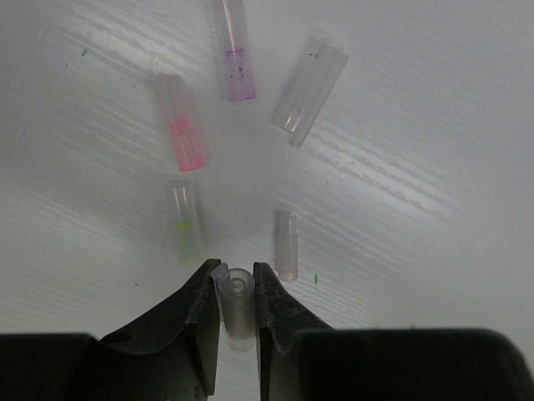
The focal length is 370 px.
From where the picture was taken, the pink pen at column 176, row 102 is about 15.5 cm away.
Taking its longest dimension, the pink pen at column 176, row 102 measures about 4.1 cm.
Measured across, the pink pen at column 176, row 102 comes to 1.3 cm.
